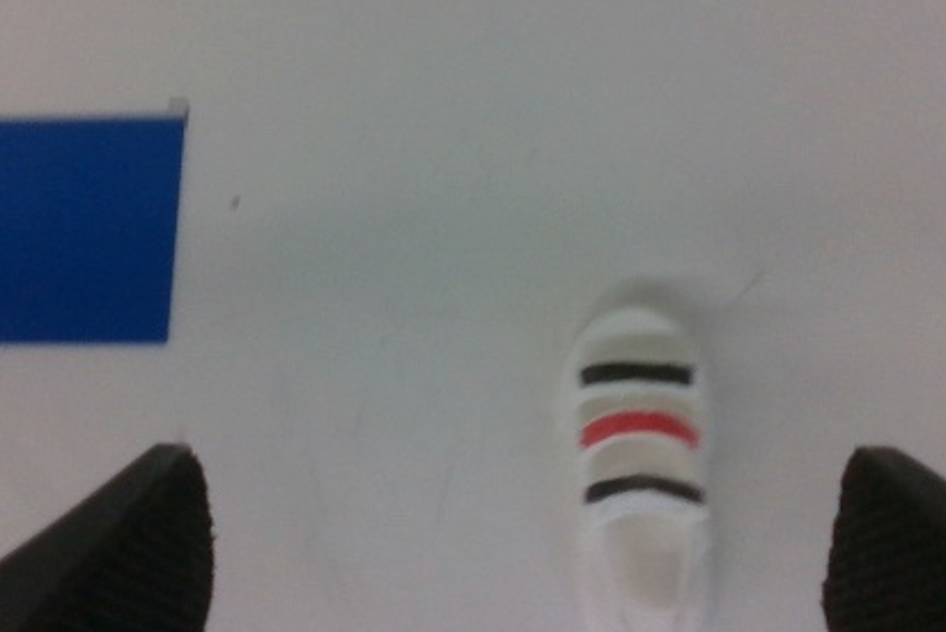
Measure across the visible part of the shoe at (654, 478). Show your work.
True size ≈ 4.5 cm
Endpoints: (579, 481), (705, 476)
Size in the image = sqrt((705 - 579)^2 + (481 - 476)^2) = 126 px
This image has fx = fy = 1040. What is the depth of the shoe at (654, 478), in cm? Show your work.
Depth = focal length * true size / size in the image = 1040 * 4.5 / 126 = 37.1 cm
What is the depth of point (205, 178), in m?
0.46
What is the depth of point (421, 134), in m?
0.45
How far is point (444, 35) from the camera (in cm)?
46.0
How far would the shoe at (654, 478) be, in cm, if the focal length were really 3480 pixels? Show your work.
Depth = focal length * true size / size in the image = 3480 * 4.5 / 126 = 124.3 cm
